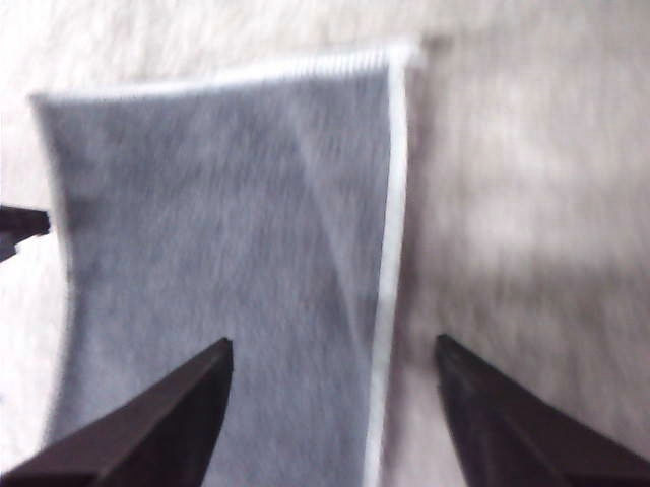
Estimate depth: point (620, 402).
9.8 centimeters.
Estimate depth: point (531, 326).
11.1 centimeters.
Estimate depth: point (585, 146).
10.7 centimeters.
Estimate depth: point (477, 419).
9.6 centimeters.
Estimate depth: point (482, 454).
9.4 centimeters.
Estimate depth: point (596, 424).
10.1 centimeters.
